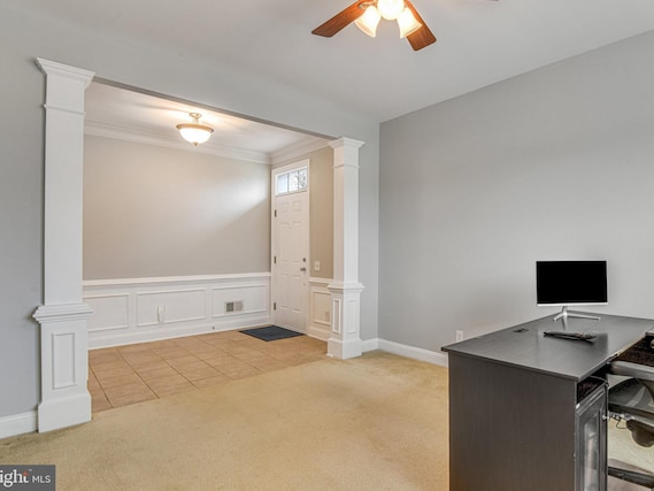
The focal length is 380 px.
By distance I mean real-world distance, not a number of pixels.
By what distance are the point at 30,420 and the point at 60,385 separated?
0.25 metres

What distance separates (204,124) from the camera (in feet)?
15.2

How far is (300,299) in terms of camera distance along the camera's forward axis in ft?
18.5

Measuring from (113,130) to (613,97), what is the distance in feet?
17.1

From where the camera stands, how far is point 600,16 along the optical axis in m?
2.41

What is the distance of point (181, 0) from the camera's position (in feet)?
7.90

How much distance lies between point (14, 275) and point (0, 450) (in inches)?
41.1

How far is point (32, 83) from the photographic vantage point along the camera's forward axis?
2.60 metres

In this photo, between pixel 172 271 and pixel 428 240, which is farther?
pixel 172 271

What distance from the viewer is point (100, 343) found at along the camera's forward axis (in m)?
4.80

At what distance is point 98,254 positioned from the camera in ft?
15.8

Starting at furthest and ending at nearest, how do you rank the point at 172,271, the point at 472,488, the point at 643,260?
the point at 172,271
the point at 643,260
the point at 472,488

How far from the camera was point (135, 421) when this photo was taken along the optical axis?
2.78m

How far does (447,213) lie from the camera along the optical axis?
12.6ft

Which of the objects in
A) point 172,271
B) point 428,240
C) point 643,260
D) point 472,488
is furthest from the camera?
point 172,271

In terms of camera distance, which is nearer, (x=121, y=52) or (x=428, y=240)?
(x=121, y=52)

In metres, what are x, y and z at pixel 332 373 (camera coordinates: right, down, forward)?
(0.06, 1.26, 3.75)

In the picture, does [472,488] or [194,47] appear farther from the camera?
[194,47]

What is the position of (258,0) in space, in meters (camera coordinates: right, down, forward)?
(-0.42, -1.51, 2.38)

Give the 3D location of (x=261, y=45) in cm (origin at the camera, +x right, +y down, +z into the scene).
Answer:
(-49, -151, 290)

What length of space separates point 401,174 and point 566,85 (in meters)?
1.77

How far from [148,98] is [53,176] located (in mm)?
1604

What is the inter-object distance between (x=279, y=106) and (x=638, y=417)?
3.46 meters
